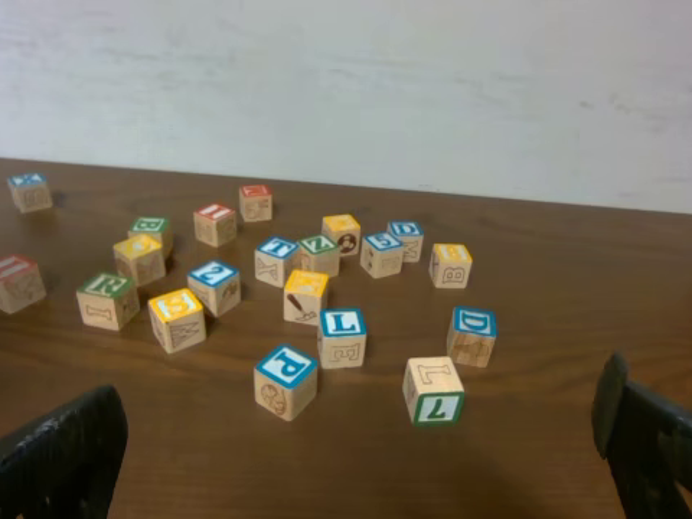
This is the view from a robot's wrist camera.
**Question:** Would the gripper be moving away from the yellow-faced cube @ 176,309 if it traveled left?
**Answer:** No.

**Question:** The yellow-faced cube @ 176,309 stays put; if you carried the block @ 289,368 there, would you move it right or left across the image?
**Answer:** Left.

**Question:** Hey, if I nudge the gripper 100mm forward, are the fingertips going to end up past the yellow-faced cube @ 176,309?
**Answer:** No.

